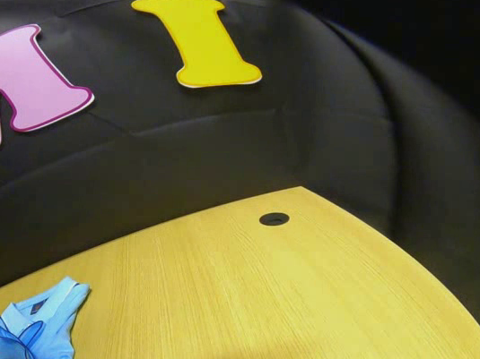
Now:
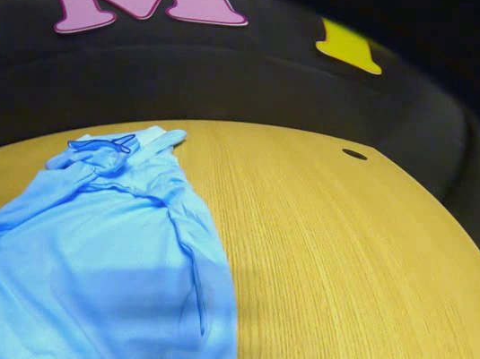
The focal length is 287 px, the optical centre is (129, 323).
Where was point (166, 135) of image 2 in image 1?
[69, 296]
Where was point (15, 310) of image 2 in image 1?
out of view
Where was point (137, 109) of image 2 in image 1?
[49, 250]
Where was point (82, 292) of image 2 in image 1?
out of view
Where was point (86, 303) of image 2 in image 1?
out of view
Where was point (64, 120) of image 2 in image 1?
out of view
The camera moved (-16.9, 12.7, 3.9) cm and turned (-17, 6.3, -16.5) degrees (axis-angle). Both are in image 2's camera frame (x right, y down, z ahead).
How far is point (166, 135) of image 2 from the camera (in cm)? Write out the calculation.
In image 1: (69, 296)
Lens distortion: too large to triangulate
Depth by eye ≈ 35.8 cm
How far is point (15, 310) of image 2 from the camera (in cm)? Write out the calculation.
In image 1: out of view, so can't triangulate
Depth by eye ≈ 20.6 cm
